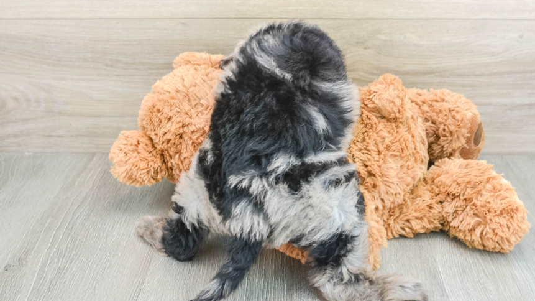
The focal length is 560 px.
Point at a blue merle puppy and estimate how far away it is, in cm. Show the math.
Position in the image: (281, 173)
Edge pixels: (264, 29), (324, 300)
Size in the image = sqrt((324 - 264)**2 + (300 - 29)**2) = 278 px
True size ~ 25.9 cm
Distance from the camera = focal length * true size / size in the image = 560 * 25.9 / 278 = 52.2 cm
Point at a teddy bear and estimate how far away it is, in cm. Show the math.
Position in the image: (373, 152)
Edge pixels: (140, 114), (513, 189)
Size in the image = sqrt((513 - 140)**2 + (189 - 114)**2) = 380 px
True size ~ 40.6 cm
Distance from the camera = focal length * true size / size in the image = 560 * 40.6 / 380 = 59.8 cm
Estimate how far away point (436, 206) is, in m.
0.61
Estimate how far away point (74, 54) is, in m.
0.70
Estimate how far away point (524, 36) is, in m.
0.69
